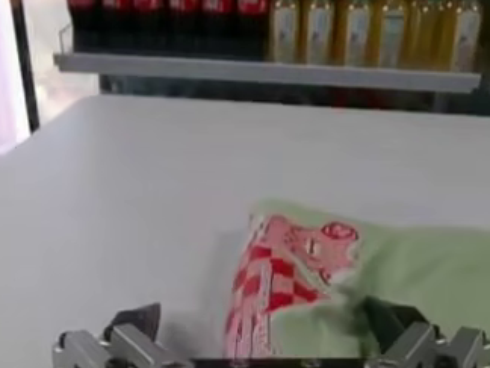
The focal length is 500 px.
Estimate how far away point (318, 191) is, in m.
0.365
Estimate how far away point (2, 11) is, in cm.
172.0
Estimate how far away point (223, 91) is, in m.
1.314
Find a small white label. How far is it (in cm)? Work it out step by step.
Pixel: (468, 18)
Edge pixels: (461, 70), (470, 11)
Size in the image = √((470 - 461)² + (70 - 11)²) = 60 px
True size ≈ 11.4 cm
Depth = focal length · true size / size in the image = 500 · 11.4 / 60 = 95.0 cm
